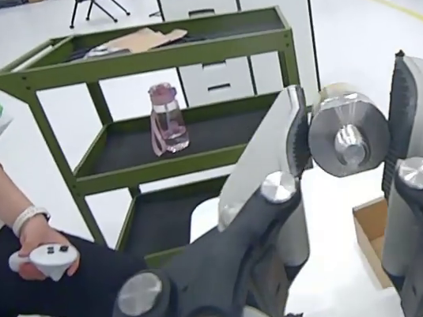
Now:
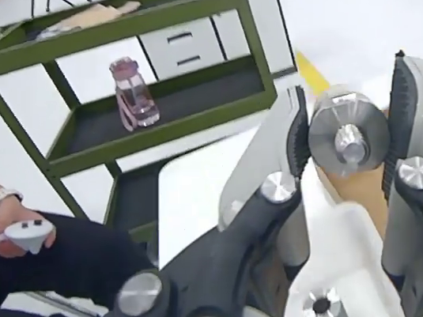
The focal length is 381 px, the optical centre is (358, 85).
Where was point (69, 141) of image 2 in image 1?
[98, 159]
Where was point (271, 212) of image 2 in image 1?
on the gripper
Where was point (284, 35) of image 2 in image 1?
[314, 71]
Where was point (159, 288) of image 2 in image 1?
on the gripper
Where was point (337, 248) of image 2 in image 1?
out of view
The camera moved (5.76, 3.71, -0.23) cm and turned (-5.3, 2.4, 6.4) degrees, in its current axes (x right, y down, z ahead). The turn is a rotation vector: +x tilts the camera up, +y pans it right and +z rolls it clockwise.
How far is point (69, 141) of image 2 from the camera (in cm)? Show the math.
Same point in image 1: (98, 159)
Lens distortion: too large to triangulate
Depth by eye ≈ 113.9 cm
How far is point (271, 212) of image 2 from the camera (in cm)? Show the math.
Same point in image 1: it moves with the camera, so can't triangulate
Depth by eye ≈ 8.2 cm
